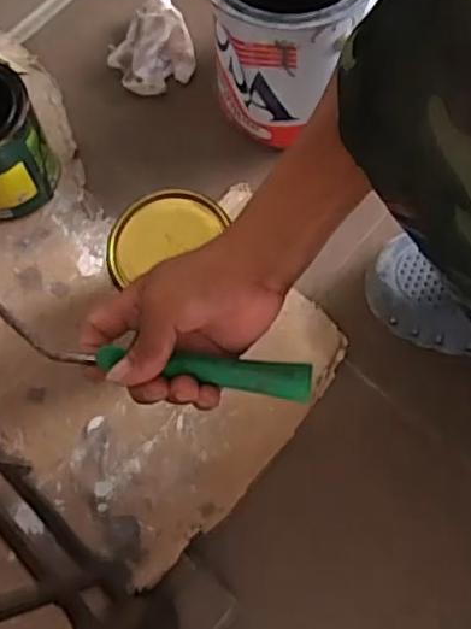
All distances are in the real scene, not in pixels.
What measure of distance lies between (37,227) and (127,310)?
0.32 m

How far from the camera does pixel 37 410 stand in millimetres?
664

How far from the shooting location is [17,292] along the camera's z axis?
0.71 metres

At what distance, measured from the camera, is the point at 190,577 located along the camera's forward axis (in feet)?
2.05

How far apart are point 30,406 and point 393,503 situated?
34.0cm

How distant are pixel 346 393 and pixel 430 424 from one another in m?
0.08

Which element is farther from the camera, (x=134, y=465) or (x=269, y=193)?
(x=134, y=465)

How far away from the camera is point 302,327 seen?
0.68m

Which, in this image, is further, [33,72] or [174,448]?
[33,72]

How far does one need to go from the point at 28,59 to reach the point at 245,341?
0.53 metres

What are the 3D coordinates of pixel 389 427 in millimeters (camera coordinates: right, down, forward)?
(145, 103, 672)

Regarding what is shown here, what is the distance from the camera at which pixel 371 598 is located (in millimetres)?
649

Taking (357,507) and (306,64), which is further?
(357,507)

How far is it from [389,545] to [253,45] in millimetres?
457

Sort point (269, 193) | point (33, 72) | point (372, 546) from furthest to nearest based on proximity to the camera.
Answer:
1. point (33, 72)
2. point (372, 546)
3. point (269, 193)

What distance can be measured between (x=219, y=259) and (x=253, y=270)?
2.2 cm

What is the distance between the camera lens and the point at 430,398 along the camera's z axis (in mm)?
664

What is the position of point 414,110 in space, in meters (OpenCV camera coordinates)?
(0.070, -0.080, 0.264)

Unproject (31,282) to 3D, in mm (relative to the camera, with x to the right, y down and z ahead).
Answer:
(-199, -34, 707)

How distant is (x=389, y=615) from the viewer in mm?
643

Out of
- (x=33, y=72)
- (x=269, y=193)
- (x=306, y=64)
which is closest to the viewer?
(x=269, y=193)

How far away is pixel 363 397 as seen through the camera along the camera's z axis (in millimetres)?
679

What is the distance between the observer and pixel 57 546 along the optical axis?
0.62 m
